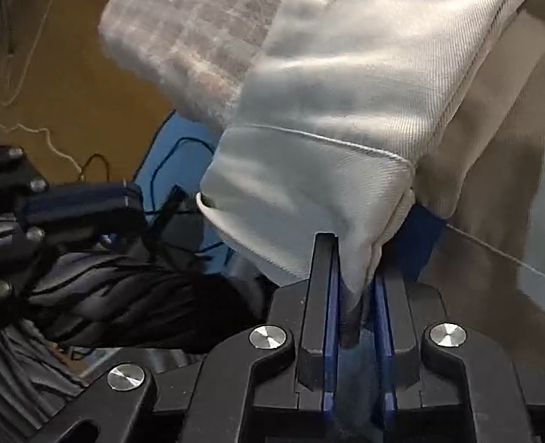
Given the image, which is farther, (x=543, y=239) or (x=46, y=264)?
(x=46, y=264)

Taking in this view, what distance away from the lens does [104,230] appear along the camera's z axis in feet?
0.522

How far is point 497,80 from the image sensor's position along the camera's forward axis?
0.119m

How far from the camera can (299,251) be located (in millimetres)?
127

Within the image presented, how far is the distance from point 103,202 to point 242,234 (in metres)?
0.054

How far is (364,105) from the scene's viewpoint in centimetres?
10.8

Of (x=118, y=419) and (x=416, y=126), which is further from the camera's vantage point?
(x=416, y=126)

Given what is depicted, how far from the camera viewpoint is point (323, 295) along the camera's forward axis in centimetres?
9.5

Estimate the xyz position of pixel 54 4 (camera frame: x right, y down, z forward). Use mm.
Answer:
(-856, -749, 1459)

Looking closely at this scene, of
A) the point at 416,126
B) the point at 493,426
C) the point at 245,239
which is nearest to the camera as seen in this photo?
the point at 493,426

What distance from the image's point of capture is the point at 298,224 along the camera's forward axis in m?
0.126

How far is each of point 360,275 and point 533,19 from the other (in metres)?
0.094

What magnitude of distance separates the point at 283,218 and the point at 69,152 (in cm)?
113.7

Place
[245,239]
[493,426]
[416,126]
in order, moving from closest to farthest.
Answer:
[493,426]
[416,126]
[245,239]

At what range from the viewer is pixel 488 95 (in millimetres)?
120

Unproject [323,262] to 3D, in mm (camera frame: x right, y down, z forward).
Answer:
(11, 9, 105)

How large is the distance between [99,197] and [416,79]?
0.115 m

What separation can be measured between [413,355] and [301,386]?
21mm

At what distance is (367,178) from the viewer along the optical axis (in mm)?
105

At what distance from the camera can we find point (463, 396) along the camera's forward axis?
2.69 inches

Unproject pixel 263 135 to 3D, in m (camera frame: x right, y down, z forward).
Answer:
(-0.003, -0.026, 0.138)

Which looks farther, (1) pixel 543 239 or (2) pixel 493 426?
(1) pixel 543 239
